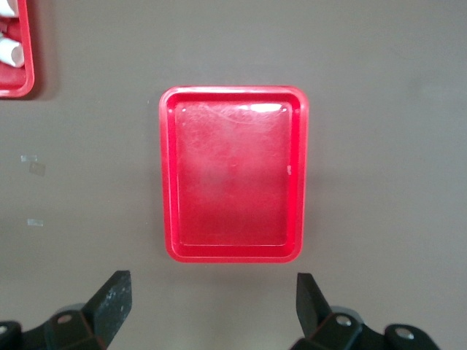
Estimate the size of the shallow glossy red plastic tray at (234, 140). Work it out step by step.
True span ≈ 33.0 cm
Edges: (233, 87), (233, 262)
Apparent span = 262 - 87 = 175 px
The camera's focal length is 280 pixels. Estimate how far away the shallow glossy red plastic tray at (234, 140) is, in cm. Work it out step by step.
Depth = focal length · true span / apparent span = 280 · 33.0 / 175 = 52.8 cm
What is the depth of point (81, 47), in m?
0.515
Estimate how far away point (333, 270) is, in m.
0.584
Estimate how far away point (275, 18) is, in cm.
50.3
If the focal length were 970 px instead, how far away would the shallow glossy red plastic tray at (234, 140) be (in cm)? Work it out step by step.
Depth = focal length · true span / apparent span = 970 · 33.0 / 175 = 182.9 cm
